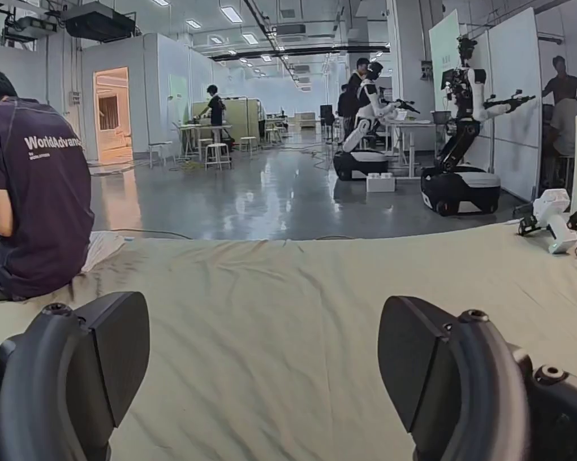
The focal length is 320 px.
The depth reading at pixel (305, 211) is 10.1 ft.
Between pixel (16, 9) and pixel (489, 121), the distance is 27.6 ft.
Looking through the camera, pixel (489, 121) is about 10.1 ft away.
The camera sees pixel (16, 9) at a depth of 12.2 ft.
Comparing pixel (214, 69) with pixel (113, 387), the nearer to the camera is pixel (113, 387).
